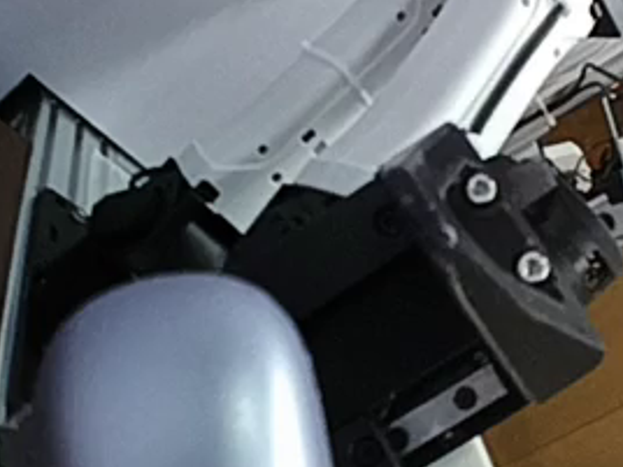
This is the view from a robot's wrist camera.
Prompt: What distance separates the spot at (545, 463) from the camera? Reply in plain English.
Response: The camera is 270.1 centimeters from the spot at (545, 463).

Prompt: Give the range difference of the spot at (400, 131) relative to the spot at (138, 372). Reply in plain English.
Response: 27.4 centimeters behind.

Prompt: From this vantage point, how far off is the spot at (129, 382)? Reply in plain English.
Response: Maybe 6.3 centimeters.

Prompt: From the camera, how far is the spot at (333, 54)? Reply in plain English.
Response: Roughly 43.2 centimeters.

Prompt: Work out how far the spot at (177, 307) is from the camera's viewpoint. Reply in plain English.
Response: The camera is 6.8 centimeters from the spot at (177, 307).

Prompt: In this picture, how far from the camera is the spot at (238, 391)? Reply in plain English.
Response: Maybe 6.4 centimeters.

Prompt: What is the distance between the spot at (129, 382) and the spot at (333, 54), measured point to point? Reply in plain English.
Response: Straight line: 38.7 centimeters.

